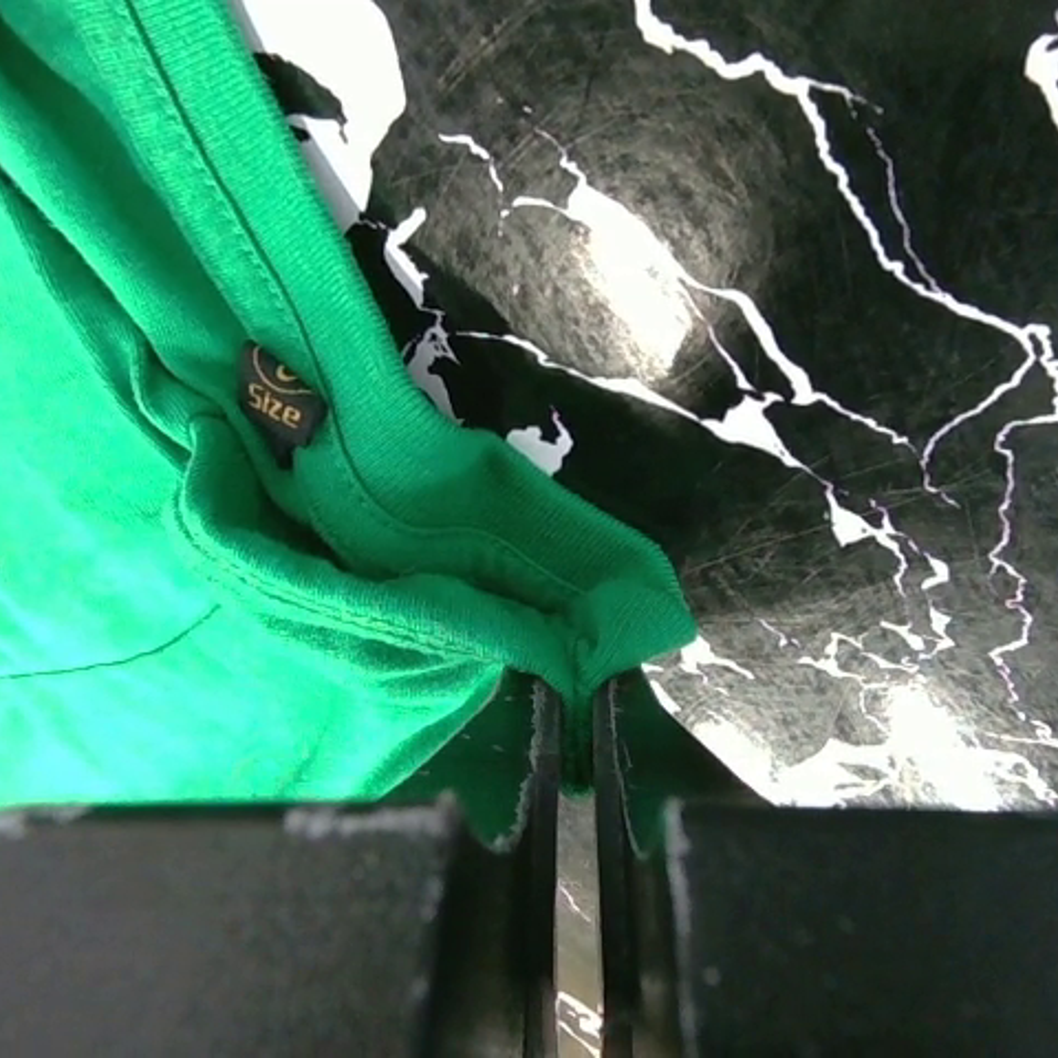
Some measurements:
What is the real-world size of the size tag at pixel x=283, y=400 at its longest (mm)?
14

